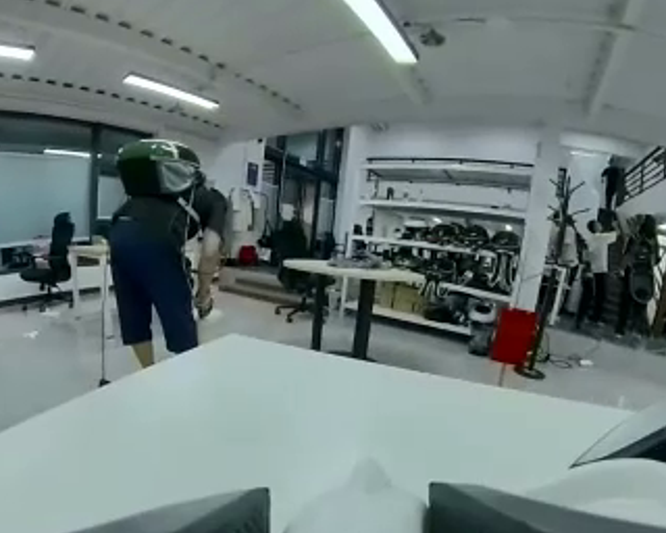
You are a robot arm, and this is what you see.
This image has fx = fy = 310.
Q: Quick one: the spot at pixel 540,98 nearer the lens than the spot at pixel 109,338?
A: No.
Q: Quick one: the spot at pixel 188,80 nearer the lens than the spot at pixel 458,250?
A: No.
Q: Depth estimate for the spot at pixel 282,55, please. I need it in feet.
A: 10.2
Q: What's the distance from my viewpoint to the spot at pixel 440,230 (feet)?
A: 10.9
